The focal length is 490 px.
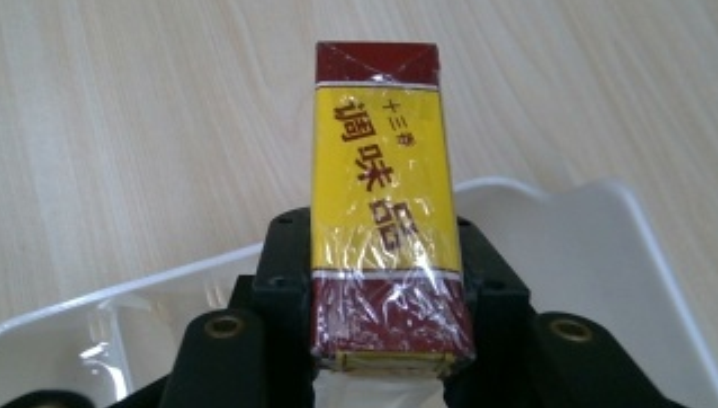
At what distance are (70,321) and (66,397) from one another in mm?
149

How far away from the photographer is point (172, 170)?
9.24 inches

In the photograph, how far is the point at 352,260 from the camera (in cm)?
7.6

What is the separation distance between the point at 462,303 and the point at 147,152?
8.09 inches

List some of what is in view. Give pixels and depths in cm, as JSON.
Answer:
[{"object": "white tray", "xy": [620, 235], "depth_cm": 16.5}, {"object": "yellow box", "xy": [386, 213], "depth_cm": 7.9}]

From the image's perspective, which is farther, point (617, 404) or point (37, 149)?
point (37, 149)

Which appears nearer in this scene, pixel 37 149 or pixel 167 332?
pixel 167 332

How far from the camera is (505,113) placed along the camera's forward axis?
0.263m

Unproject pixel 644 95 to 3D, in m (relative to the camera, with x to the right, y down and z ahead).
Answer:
(0.152, -0.058, 0.275)

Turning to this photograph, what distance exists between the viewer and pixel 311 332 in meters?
0.072

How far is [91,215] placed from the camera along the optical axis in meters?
0.224

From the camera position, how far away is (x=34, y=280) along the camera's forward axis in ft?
0.700

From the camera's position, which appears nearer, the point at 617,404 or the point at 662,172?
the point at 617,404

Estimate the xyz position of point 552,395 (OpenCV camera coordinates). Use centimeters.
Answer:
(2.5, 2.5, 6.4)

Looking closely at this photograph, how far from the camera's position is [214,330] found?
0.071 m

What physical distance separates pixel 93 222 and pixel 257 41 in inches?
4.90

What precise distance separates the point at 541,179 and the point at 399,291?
203 mm

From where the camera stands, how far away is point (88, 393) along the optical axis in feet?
0.655
